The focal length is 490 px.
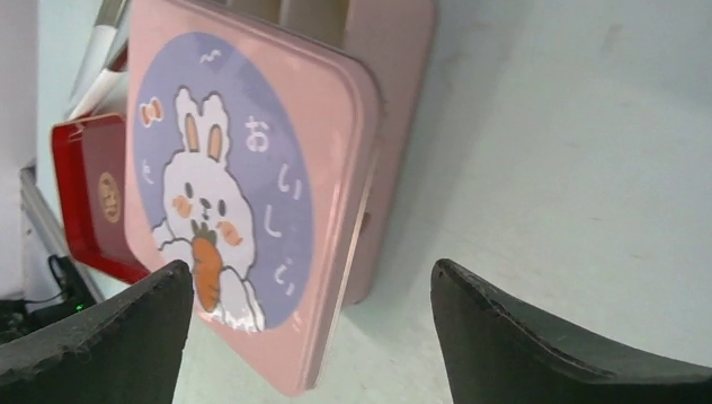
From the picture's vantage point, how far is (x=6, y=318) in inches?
20.62

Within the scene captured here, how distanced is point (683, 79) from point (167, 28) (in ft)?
0.744

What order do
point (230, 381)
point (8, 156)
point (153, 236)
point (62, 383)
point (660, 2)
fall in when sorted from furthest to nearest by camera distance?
point (8, 156), point (230, 381), point (153, 236), point (660, 2), point (62, 383)

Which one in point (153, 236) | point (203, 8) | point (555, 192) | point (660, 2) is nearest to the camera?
point (660, 2)

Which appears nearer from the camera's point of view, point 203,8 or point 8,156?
point 203,8

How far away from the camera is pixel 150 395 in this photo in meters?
0.106

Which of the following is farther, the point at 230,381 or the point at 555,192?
the point at 230,381

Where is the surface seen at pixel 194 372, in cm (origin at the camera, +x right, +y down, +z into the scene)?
(-15.3, 16.1, 44.3)

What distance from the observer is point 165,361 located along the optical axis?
0.117m

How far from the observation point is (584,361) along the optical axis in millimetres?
74

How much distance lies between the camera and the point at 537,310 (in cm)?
10.3

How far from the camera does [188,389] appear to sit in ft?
1.506

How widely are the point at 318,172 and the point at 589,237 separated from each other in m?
0.110

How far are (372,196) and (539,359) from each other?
174mm

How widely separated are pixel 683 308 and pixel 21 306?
0.653 m

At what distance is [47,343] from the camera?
0.079 metres

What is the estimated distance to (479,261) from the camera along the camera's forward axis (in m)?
0.232

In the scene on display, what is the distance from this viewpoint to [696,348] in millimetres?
181

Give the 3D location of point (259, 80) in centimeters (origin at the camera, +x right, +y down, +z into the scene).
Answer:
(-4.2, -5.3, 20.8)

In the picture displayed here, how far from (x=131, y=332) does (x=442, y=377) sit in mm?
195

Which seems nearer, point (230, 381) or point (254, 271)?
point (254, 271)

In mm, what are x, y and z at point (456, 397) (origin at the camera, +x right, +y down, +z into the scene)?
(26, 50, 127)

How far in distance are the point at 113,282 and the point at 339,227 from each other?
0.456 metres
